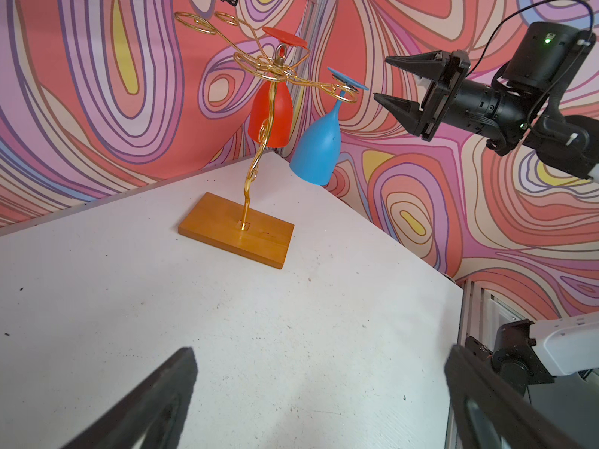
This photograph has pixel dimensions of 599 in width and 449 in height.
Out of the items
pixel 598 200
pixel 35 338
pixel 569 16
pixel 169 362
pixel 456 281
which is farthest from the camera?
pixel 456 281

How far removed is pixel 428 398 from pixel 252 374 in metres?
0.302

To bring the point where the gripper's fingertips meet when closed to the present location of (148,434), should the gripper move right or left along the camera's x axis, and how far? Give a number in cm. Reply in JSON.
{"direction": "left", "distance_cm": 5.1}

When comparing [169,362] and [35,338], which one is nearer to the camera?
[169,362]

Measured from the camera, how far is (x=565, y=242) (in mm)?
533

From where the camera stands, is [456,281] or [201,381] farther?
[456,281]

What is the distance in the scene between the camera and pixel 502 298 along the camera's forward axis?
0.661 m

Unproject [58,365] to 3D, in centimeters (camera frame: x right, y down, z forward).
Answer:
(-28.8, 15.8, 32.5)

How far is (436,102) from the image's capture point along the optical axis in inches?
12.75

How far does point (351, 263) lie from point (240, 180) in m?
0.358

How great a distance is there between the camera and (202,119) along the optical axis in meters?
0.628

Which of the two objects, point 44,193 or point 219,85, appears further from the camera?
point 219,85

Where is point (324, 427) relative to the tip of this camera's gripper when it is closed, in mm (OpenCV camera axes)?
(29, 215, 258)

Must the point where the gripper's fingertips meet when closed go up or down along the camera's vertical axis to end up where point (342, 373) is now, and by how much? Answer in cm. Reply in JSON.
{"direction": "down", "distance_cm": 17.9}

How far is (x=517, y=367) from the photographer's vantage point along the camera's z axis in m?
0.367

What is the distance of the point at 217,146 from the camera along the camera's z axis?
708mm

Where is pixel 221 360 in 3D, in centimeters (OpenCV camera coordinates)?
(-11.2, 18.4, 37.6)

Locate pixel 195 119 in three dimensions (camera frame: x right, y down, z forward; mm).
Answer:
(-245, -234, 612)

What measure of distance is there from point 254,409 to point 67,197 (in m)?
0.483

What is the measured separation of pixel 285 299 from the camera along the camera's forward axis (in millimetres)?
477

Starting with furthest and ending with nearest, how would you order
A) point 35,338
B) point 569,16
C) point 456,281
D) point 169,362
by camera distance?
point 456,281 > point 569,16 > point 35,338 > point 169,362

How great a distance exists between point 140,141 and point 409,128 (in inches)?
20.68

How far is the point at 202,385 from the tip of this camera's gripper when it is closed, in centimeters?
32.6

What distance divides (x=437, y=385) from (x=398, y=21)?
73.6 cm

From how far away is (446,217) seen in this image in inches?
26.20

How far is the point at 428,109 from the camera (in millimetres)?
334

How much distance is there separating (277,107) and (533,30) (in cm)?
36.0
